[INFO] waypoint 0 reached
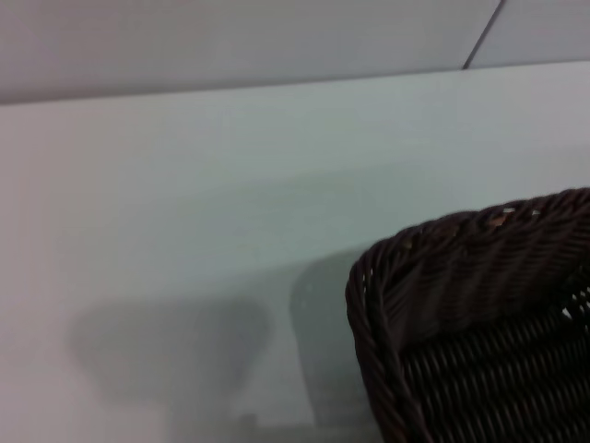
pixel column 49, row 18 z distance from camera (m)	0.379
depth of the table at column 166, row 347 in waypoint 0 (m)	0.343
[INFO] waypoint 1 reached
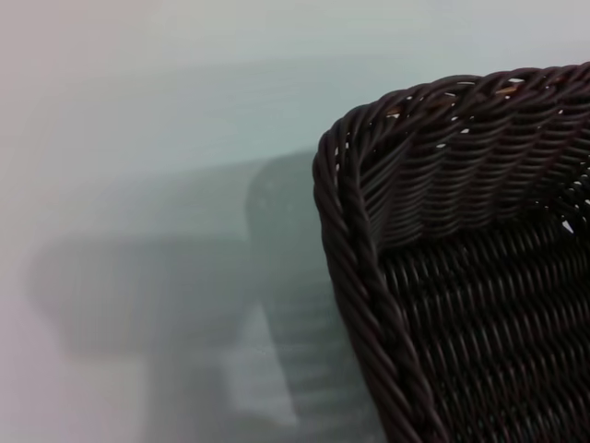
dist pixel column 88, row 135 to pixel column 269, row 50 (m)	0.133
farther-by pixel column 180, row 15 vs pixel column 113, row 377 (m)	0.106
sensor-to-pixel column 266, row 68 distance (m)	0.371
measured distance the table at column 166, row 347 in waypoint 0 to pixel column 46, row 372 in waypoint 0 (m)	0.068
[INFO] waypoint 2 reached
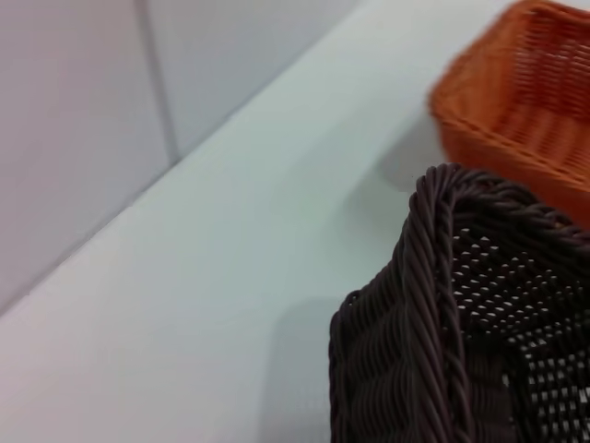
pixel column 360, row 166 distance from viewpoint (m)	0.563
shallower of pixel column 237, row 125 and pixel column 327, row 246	pixel column 327, row 246
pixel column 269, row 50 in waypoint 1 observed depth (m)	0.378
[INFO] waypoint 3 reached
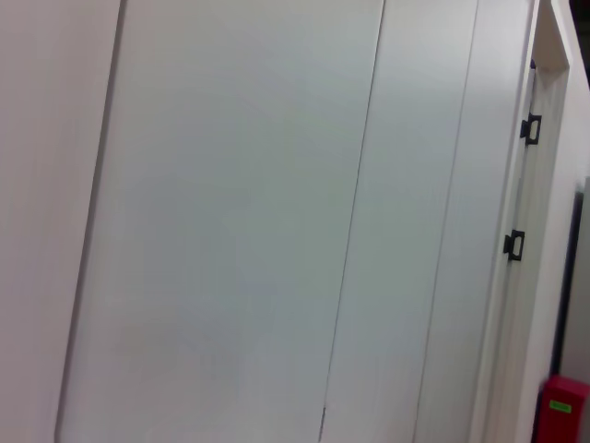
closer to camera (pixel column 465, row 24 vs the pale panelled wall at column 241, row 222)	pale panelled wall at column 241, row 222
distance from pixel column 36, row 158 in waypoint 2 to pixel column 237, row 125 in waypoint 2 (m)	0.234
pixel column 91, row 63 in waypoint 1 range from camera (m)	0.343
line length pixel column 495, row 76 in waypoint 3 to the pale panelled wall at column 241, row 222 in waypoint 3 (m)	0.909
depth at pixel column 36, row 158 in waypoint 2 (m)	0.423
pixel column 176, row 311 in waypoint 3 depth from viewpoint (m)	0.456
